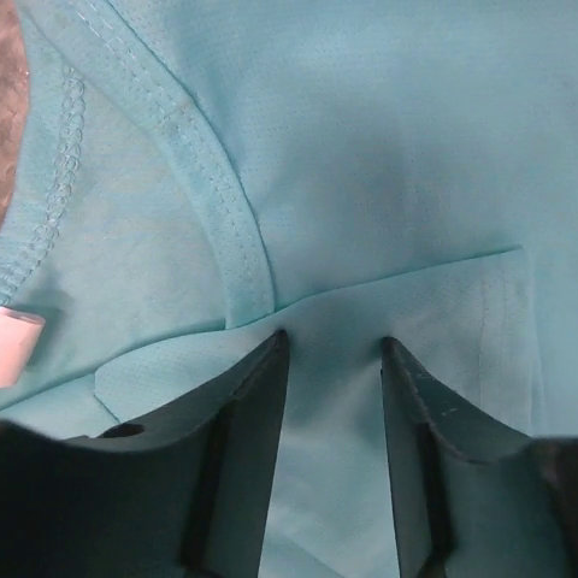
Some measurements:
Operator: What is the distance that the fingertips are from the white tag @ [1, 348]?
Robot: about 9.6 cm
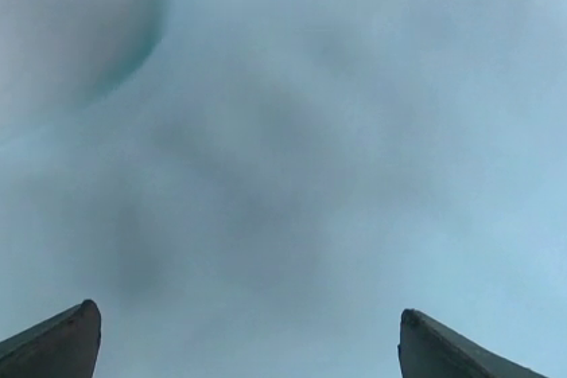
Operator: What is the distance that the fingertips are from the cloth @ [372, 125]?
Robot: about 10.1 cm
